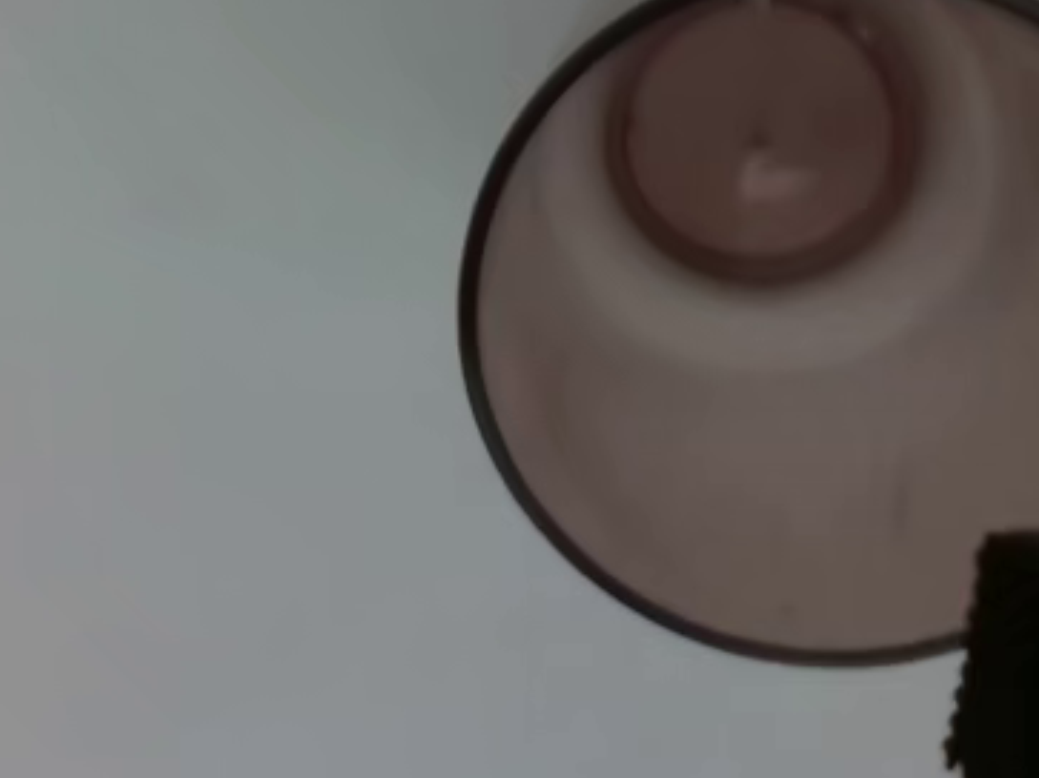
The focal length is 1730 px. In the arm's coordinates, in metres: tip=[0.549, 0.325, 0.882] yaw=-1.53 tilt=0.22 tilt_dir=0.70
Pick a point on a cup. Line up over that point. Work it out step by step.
Cup: at (837, 307)
Going straight down, the gripper lands at: (478, 360)
Error right in the image: about 0.048 m
Error up in the image: about -0.023 m (as if seen from straight overhead; perspective puts the point's pixel above the landing spot)
Image right, in the arm's axes = (cos(yaw), sin(yaw)) = (cos(-1.53), sin(-1.53)) = (0.041, -0.999)
Image up, in the arm's axes = (-sin(yaw), cos(yaw)) = (0.999, 0.041)
Move = error right * image right + error up * image up = 0.048 * (0.041, -0.999) + (-0.023) * (0.999, 0.041) = (-0.021, -0.049) m
Goal = tip + move = (0.549, 0.325) + (-0.021, -0.049) = (0.528, 0.276) m
Distance to move = sqrt((-0.021)^2 + (-0.049)^2) = 0.053 m
Lined up already (within 0.02 m)? 0.053 >= 0.02, so no
